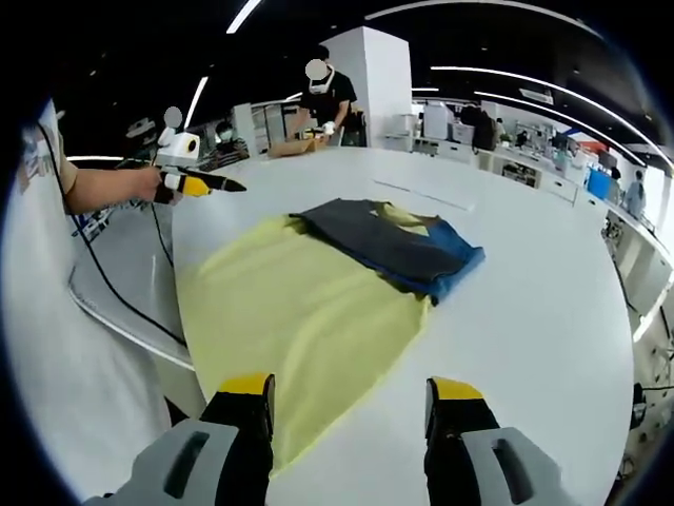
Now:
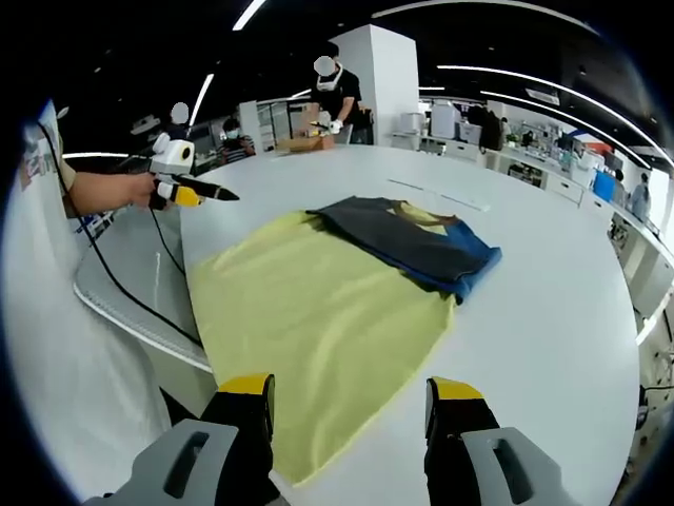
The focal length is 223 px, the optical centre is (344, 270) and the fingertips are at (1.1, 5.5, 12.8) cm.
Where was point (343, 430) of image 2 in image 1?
[312, 427]
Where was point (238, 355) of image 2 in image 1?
[221, 355]
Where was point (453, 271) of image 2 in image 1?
[430, 272]
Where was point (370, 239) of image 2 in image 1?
[349, 242]
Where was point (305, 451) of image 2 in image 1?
[277, 447]
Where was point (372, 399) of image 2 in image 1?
[342, 398]
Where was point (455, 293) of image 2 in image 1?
[430, 294]
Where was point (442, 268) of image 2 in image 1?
[420, 269]
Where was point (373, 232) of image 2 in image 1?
[353, 234]
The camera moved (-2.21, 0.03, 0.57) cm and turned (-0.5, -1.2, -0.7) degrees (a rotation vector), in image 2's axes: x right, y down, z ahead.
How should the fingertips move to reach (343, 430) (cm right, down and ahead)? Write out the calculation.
Same point in image 1: (312, 427)
Lens distortion: too large to triangulate
Depth by eye ≈ 13.5 cm
Right of the camera ≈ -0.1 cm
Down from the camera ≈ 11.9 cm
Offset = (right, down, depth) − fingertips = (-0.1, 11.9, 13.5) − (1.1, 5.5, 12.8) = (-1.2, 6.4, 0.7) cm
If I closed now, would that point be between the fingertips? no
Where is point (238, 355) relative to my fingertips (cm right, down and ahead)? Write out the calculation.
Same point in image 1: (221, 355)
Lens distortion: too large to triangulate
Depth by eye ≈ 19.9 cm
Right of the camera ≈ -10.9 cm
Down from the camera ≈ 8.8 cm
Offset = (right, down, depth) − fingertips = (-10.9, 8.8, 19.9) − (1.1, 5.5, 12.8) = (-12.0, 3.3, 7.1) cm
If I closed now, would that point be between the fingertips? no
